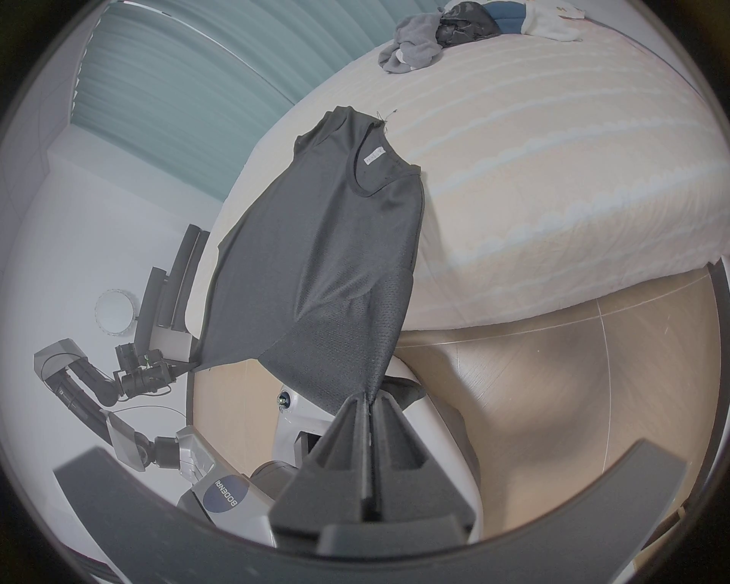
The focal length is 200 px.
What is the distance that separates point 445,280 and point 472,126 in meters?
0.19

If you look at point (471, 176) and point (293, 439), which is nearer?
point (471, 176)

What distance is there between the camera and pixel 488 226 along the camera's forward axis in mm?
143

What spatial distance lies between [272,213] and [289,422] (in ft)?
1.61

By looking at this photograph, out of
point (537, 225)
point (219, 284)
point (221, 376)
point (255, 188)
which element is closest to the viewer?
point (537, 225)

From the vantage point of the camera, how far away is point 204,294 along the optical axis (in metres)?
0.57

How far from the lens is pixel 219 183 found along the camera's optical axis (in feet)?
5.97

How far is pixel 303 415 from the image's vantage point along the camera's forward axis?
0.39 m

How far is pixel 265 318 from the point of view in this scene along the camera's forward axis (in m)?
0.28

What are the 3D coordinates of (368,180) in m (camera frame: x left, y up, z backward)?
(-0.005, 0.143, -0.233)

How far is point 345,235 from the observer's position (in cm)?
21.7

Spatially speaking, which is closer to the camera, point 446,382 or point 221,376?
point 446,382

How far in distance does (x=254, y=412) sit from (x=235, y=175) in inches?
91.87

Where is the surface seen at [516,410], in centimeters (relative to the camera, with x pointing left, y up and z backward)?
(-36.6, -28.3, -35.3)

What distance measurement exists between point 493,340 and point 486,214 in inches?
16.56

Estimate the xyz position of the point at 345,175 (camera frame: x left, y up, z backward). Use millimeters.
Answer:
(28, 170, -262)

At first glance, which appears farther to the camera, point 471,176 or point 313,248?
point 313,248

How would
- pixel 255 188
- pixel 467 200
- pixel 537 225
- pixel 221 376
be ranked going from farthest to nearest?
pixel 221 376
pixel 255 188
pixel 467 200
pixel 537 225

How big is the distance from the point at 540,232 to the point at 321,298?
0.699ft

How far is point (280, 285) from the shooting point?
0.885 ft

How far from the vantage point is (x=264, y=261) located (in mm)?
324

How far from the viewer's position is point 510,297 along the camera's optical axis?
0.21 meters

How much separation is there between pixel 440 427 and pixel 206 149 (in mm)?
2619
